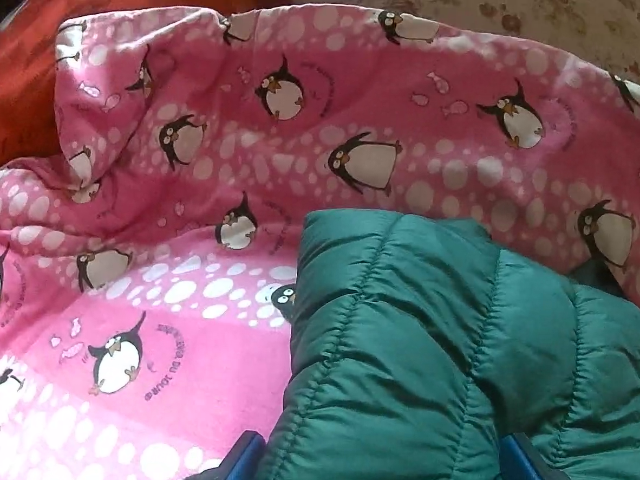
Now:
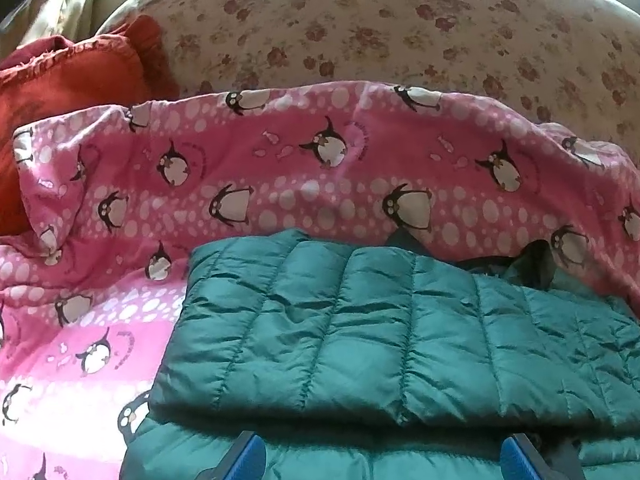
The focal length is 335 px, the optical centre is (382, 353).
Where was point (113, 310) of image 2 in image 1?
[158, 284]
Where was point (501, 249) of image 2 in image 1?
out of view
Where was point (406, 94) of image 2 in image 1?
[624, 87]
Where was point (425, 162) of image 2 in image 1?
[633, 180]
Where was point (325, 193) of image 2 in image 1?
[510, 180]
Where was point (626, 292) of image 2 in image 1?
out of view
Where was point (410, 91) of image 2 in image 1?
[629, 85]
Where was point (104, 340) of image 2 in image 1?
[135, 334]
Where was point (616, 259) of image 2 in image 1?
out of view
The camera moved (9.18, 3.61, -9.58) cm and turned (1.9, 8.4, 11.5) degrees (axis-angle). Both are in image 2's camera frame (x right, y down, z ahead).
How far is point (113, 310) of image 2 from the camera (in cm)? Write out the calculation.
In image 1: (158, 284)
Lens distortion: too large to triangulate
Depth by eye ≈ 25.8 cm
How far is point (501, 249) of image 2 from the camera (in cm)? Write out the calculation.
In image 1: out of view, so can't triangulate
Depth by eye ≈ 33.5 cm
